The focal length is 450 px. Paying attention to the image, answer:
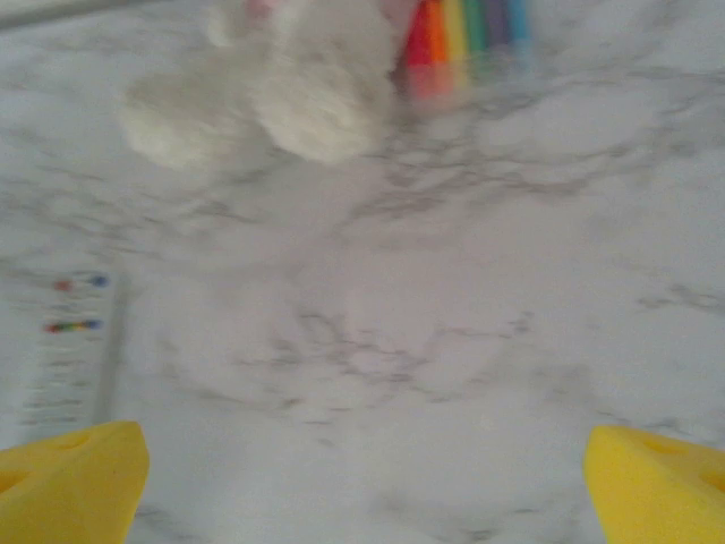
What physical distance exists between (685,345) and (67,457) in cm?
29.2

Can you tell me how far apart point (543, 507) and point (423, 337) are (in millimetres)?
112

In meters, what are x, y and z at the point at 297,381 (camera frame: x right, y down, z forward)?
(-0.041, 0.068, 0.285)

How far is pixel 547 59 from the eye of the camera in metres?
0.332

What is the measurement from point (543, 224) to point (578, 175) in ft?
0.145

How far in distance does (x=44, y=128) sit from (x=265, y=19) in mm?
256

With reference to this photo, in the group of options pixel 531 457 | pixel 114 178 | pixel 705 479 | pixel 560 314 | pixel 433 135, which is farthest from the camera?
pixel 114 178

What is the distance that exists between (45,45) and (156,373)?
1.247 ft

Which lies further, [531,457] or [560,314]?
[560,314]

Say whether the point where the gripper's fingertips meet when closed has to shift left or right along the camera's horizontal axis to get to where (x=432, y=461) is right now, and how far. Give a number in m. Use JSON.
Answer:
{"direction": "right", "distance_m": 0.039}

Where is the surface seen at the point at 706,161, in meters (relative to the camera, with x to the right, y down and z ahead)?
(0.221, -0.073, 0.284)

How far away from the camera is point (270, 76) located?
0.215m

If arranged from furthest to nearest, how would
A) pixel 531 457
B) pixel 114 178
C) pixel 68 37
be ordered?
pixel 68 37, pixel 114 178, pixel 531 457

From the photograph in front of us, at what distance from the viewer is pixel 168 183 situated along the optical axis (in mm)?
360

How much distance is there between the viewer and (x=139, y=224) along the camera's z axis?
0.351 meters

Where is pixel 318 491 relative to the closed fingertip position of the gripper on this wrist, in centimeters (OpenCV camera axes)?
(-2.6, 9.0, 16.7)

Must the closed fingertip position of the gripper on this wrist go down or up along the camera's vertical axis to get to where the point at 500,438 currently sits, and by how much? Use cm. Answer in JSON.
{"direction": "down", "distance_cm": 5.6}

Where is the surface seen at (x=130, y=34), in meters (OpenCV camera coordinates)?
(-0.226, -0.236, 0.431)

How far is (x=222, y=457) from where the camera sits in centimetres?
27.7

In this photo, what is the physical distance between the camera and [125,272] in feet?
1.110

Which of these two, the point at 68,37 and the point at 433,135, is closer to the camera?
the point at 433,135

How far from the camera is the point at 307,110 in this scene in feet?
0.698

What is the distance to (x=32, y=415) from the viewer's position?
0.292 metres

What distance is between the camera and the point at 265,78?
217mm

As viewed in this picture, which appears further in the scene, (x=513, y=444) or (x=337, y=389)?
(x=337, y=389)

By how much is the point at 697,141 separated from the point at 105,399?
1.422 feet

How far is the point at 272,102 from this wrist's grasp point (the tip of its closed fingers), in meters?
0.179
